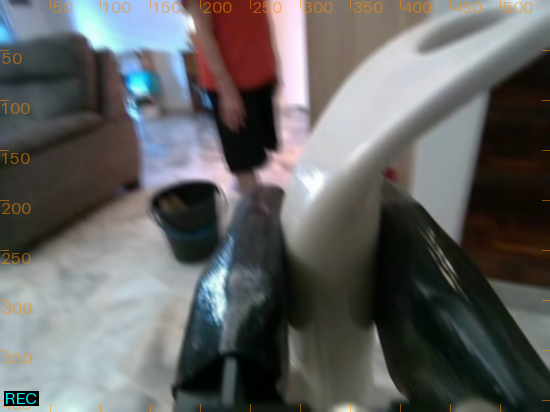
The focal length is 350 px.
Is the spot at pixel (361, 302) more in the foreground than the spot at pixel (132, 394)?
Yes
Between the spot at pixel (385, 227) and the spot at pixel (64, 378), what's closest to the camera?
Closer: the spot at pixel (385, 227)
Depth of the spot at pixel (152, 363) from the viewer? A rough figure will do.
Somewhere near 1021 mm.
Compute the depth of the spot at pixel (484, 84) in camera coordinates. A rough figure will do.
That's 87 mm.
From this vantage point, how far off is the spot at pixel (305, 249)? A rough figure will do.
Roughly 65 mm from the viewpoint.
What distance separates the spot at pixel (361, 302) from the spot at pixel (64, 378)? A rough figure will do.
Roughly 1224 mm.
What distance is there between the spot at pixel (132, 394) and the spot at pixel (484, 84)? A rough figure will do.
Around 1121 mm, point to point.
